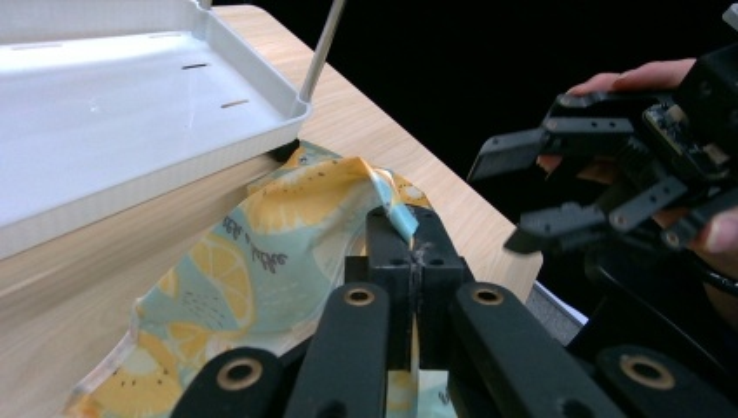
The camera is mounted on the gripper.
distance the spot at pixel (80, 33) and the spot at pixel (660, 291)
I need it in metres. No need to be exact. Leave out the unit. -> 0.63
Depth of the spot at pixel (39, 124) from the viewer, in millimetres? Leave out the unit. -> 280
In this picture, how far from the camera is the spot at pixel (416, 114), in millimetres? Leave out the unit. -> 1075
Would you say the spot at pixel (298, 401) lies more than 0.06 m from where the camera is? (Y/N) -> N
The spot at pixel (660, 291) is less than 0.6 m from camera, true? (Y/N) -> Y
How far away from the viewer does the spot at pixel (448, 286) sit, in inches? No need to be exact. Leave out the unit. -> 3
